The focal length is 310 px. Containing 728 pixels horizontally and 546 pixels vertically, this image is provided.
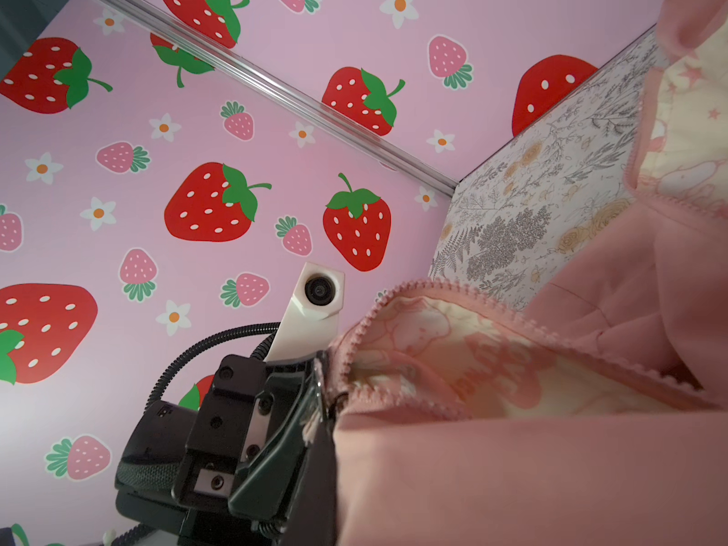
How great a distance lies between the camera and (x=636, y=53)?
0.38 meters

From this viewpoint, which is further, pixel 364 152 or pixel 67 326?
pixel 364 152

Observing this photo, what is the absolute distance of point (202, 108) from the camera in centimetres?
64.9

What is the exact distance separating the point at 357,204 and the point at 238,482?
64.4 cm

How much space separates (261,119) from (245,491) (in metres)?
0.73

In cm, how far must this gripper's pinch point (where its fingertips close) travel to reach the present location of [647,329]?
19.7

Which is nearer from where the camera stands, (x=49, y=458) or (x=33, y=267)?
(x=49, y=458)

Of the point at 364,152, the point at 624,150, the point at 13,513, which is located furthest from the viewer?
the point at 364,152

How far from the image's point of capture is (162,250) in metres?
0.58

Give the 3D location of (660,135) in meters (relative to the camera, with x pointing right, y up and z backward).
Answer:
(0.199, 0.087, -0.223)

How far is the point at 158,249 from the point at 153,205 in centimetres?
8.7

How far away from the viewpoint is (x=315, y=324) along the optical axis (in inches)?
7.34

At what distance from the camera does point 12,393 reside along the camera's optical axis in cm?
46.8

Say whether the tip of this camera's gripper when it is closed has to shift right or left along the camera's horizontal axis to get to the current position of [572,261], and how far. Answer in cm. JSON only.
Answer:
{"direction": "right", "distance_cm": 20.8}

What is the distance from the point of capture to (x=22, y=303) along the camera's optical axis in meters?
0.49

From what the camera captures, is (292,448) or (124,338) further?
(124,338)

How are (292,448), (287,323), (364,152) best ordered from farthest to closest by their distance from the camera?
(364,152) > (287,323) > (292,448)

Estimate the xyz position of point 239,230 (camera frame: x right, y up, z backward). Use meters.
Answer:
(-0.268, 0.084, -0.627)

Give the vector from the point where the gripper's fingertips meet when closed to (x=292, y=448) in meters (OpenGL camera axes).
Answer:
(-0.017, -0.011, -0.015)

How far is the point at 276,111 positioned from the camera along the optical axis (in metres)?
0.70

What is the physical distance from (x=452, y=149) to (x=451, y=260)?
253 mm

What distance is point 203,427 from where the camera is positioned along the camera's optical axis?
0.444 ft

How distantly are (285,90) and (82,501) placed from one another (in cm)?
83.5

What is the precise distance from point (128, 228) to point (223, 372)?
1.917 ft

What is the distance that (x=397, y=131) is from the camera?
703 millimetres

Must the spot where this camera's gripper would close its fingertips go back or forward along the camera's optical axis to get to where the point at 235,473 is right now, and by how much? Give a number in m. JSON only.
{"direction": "forward", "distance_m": 0.037}

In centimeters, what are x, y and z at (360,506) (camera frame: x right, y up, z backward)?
(-0.1, -4.4, -6.3)
